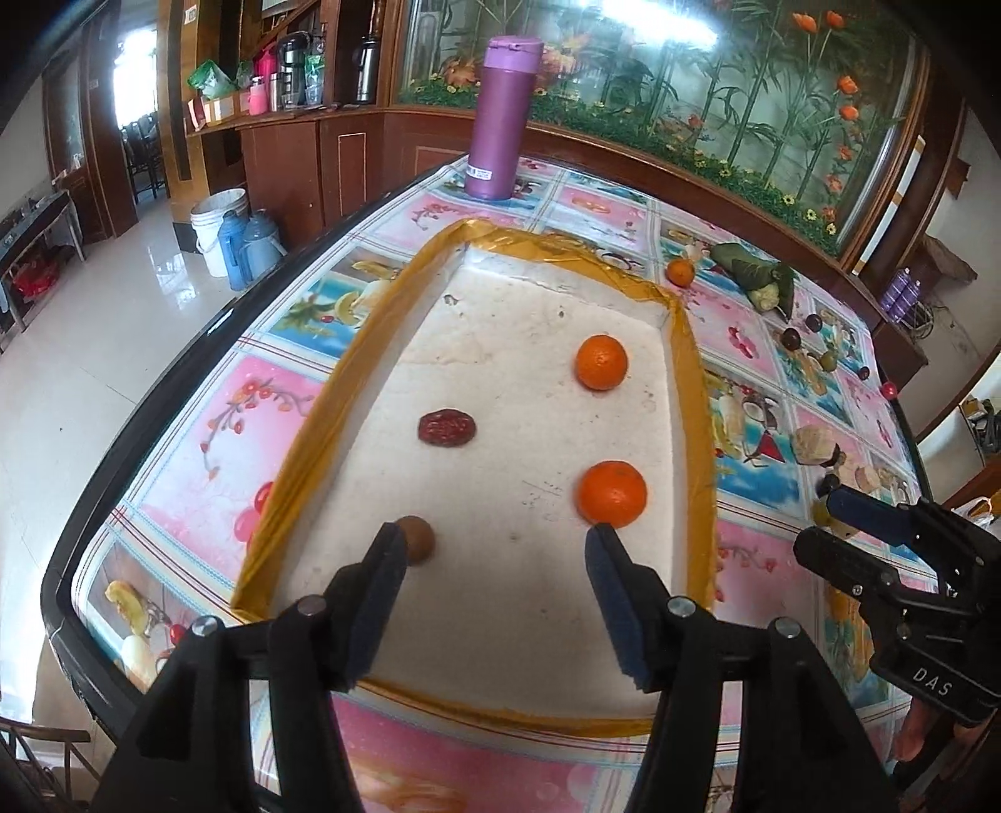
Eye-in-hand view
Operator: With y measured downward from the top of the image, whose center has the lower y number, the small brown fruit at 418,540 or the purple flask?
A: the purple flask
B: the small brown fruit
Robot: A: the purple flask
Operator: Would the camera flash's light be weaker by the time it reached the small brown fruit at 418,540 than at the purple flask?
A: yes
B: no
Robot: B: no
Operator: Would the purple flask need a longer hook than the small brown fruit at 418,540 to pull it in to the camera?
A: yes
B: no
Robot: A: yes
Operator: Reading the picture upward from its lower edge, which comes last, the red date or the purple flask?
A: the red date
B: the purple flask
Robot: B: the purple flask
